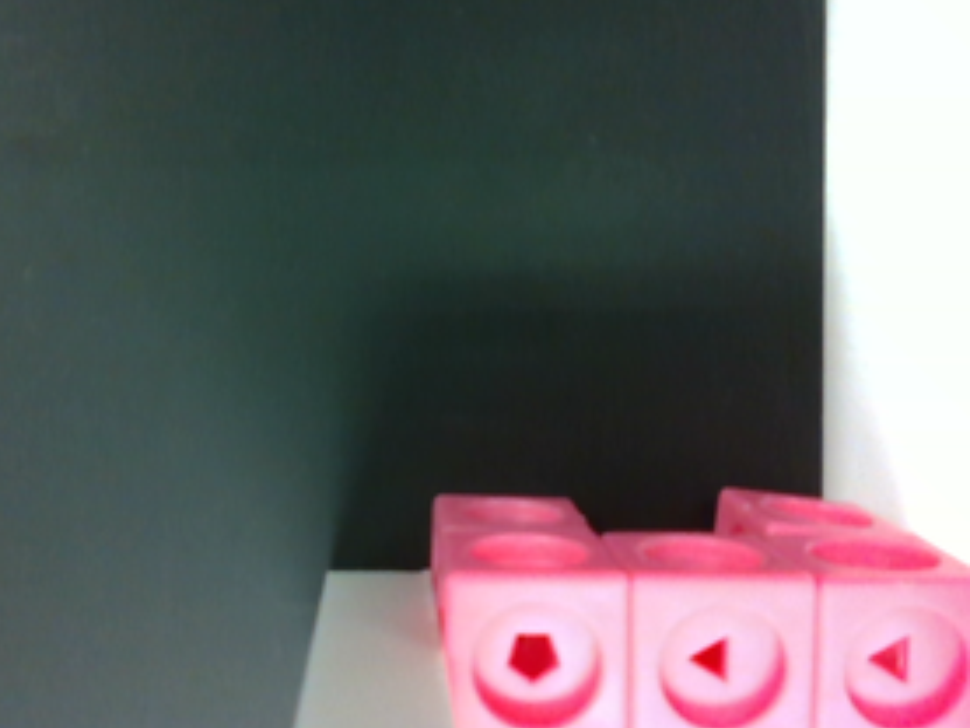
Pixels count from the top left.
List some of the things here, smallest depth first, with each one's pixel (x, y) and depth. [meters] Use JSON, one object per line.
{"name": "pink plastic cube", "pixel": [758, 512], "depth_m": 0.139}
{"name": "pink plastic cube", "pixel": [463, 509], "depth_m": 0.147}

